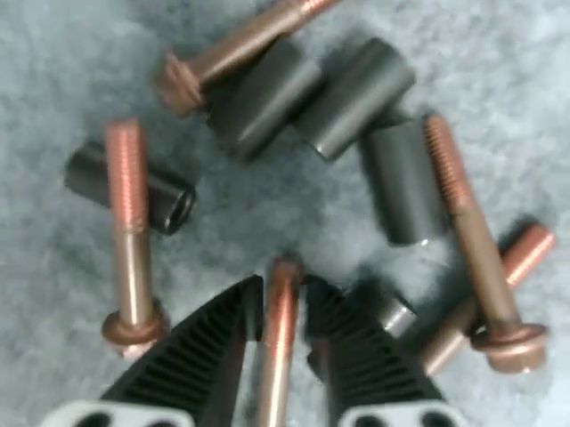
- Looking at the picture, what's the actual width of the dark cylindrical metal sleeve at (378,76) (millimetres)?
- 14 millimeters
- What is the true length of the dark cylindrical metal sleeve at (378,76), not its size in pixels (millimetres)?
- 33 millimeters
